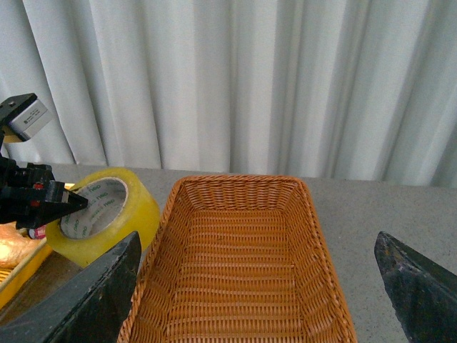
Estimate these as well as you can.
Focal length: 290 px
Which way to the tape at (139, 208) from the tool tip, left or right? left
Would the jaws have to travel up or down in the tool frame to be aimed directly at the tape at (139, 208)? down
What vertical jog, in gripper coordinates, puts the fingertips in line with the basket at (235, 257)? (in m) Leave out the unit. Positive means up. -0.27
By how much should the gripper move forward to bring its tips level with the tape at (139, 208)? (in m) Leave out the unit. 0.17
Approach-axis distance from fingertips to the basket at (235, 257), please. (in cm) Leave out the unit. 25
